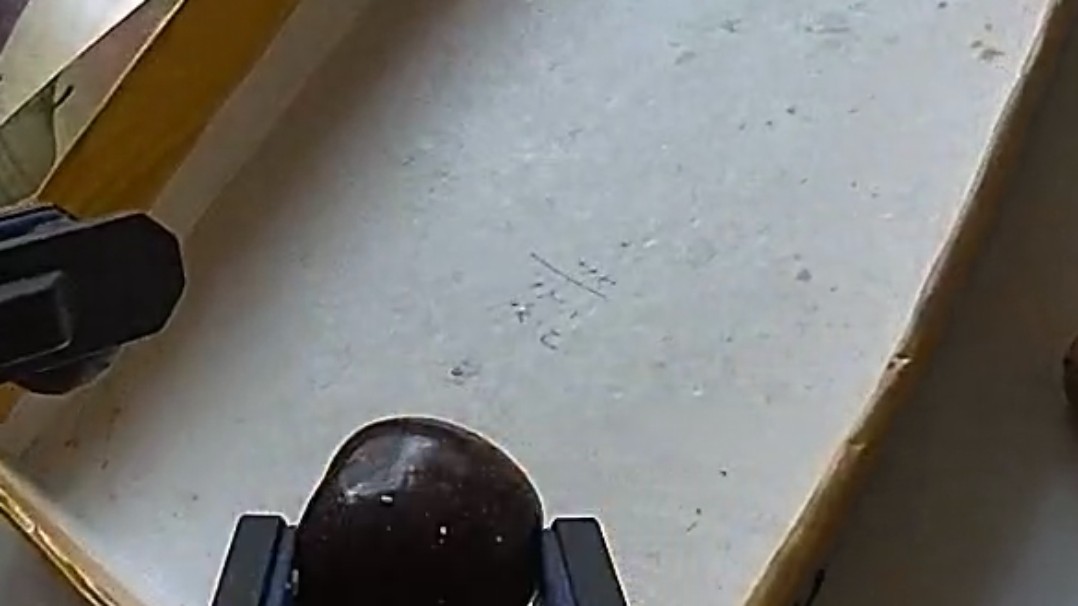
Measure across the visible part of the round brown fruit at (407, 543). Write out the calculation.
Real size ≈ 2.6 cm
Edge pixels: (297, 534), (539, 554)
Size in pixels = √((539 - 297)² + (554 - 534)²) = 243 px
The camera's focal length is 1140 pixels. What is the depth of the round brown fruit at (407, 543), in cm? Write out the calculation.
Distance from the camera = focal length × real size / size in pixels = 1140 × 2.6 / 243 = 12.2 cm
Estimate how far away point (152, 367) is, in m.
0.28
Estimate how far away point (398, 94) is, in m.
0.30
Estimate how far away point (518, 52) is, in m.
0.29
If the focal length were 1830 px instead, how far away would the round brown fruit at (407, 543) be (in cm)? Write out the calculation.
Distance from the camera = focal length × real size / size in pixels = 1830 × 2.6 / 243 = 19.6 cm
